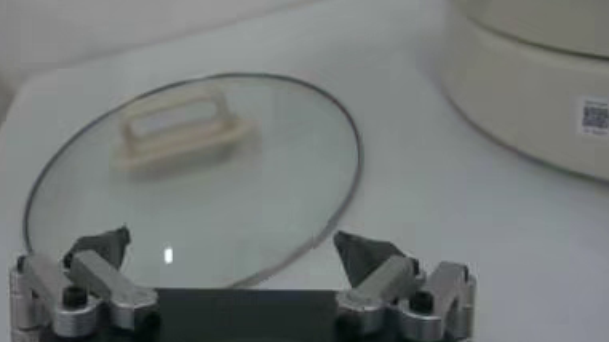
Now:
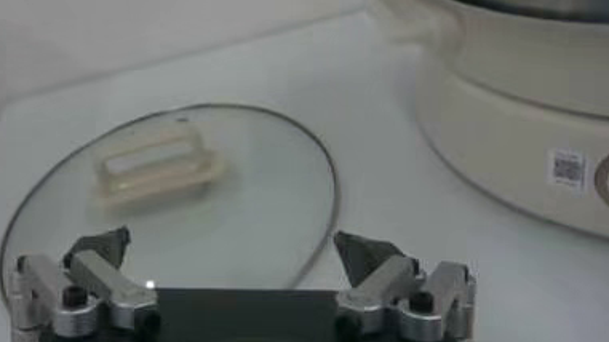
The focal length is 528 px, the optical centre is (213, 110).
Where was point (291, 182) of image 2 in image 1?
[313, 144]
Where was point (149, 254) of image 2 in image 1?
[169, 214]
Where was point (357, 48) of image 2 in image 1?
[375, 19]
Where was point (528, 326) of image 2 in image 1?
[556, 272]
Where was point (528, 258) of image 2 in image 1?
[554, 209]
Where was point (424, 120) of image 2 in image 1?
[446, 82]
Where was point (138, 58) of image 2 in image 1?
[155, 32]
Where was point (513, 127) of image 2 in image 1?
[541, 77]
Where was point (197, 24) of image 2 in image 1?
out of view
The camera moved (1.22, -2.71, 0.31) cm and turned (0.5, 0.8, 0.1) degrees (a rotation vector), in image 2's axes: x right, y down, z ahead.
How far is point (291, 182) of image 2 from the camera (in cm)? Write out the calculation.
In image 1: (313, 144)
Lens distortion: small
Without the rotation = (313, 144) rotated by (-0.5, -0.8, -0.1) degrees = (306, 148)
Shift in y = 148 - 182 = -34 px
Pixels from centre = 148 - 110 = 38 px
Depth = (focal length · move down - pixels from centre · move ahead) / shift = (528 · (-2.71) - 38 · 0.31) / (-34) = (-1430.88 - 11.78) / (-34) = -1442.66 / (-34) = 42.4 cm
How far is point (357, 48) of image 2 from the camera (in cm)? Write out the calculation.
In image 1: (375, 19)
Lens distortion: small
Without the rotation = (375, 19) rotated by (-0.5, -0.8, -0.1) degrees = (367, 24)
Shift in y = 24 - 48 = -24 px
Pixels from centre = 24 - 110 = -86 px
Depth = (focal length · move down - pixels from centre · move ahead) / shift = (528 · (-2.71) - (-86) · 0.31) / (-24) = (-1430.88 - (-26.66)) / (-24) = -1404.22 / (-24) = 58.5 cm
